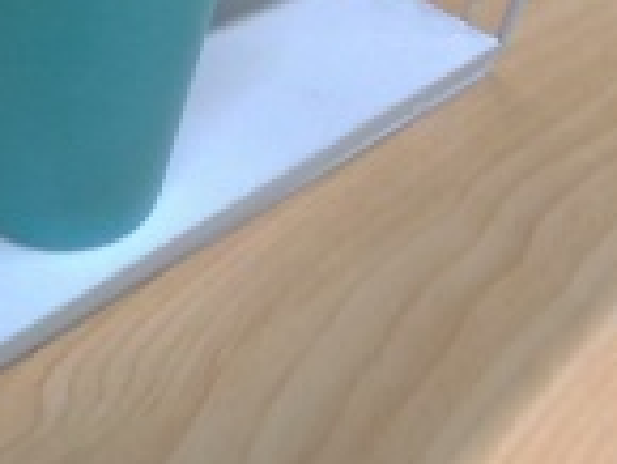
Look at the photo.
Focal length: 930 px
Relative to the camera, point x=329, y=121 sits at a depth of 12.8 inches.
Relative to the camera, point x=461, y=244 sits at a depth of 12.5 inches.
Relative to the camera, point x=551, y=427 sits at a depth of 10.7 inches.
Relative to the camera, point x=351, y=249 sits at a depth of 11.9 inches.
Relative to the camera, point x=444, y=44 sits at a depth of 15.0 inches.
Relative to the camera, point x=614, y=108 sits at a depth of 16.0 inches.
